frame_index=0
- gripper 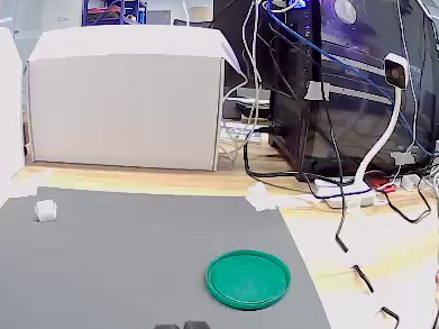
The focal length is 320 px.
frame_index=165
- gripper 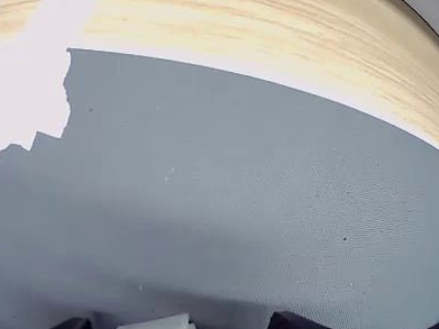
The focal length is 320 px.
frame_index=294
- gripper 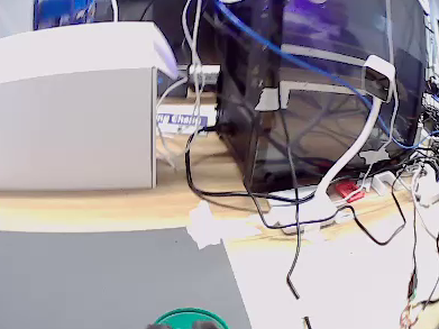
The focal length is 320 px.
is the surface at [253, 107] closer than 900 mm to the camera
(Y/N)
Y
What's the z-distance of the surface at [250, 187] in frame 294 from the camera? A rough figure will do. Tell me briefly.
About 499 mm from the camera.
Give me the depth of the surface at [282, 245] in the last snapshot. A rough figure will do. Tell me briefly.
Around 412 mm.
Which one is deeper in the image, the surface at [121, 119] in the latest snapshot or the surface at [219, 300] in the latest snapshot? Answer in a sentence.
It would be the surface at [121, 119] in the latest snapshot.
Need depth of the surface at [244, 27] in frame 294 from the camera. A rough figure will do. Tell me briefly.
Around 373 mm.
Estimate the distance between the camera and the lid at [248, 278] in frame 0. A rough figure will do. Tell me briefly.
293 mm, roughly.
